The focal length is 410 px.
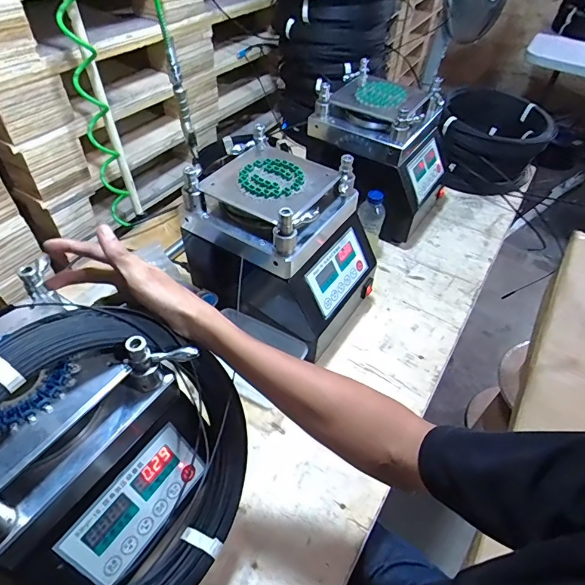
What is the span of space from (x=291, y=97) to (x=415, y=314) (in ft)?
2.52

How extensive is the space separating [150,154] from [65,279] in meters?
0.73

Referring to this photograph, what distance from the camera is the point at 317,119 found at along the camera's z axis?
89.1 centimetres

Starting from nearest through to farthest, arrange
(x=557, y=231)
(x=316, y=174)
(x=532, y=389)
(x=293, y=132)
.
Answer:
(x=316, y=174), (x=532, y=389), (x=293, y=132), (x=557, y=231)

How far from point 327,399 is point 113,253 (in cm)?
26.0

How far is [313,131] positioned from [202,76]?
17.10 inches

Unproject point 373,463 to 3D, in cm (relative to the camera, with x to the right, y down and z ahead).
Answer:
(8.1, 17.1, 41.2)

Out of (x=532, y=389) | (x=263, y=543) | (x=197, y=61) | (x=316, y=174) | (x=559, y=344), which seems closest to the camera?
(x=263, y=543)

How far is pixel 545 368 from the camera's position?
936 millimetres

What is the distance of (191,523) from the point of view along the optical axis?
47.2 cm

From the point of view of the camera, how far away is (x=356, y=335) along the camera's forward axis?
0.81 meters

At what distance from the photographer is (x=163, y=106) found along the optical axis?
1.15 metres

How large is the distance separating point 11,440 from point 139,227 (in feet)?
2.29

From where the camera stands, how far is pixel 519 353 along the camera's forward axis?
1369 millimetres

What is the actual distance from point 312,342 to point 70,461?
39.2cm

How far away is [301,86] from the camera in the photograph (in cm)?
116.4

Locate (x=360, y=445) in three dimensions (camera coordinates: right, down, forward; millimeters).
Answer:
(68, 153, 413)

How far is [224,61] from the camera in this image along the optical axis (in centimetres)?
115.9

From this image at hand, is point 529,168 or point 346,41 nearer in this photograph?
point 346,41

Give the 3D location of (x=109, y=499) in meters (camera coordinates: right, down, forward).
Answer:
(-0.188, 0.213, 0.425)

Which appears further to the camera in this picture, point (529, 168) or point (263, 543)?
point (529, 168)

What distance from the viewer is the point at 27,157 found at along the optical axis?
805mm

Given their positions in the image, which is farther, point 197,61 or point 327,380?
point 197,61
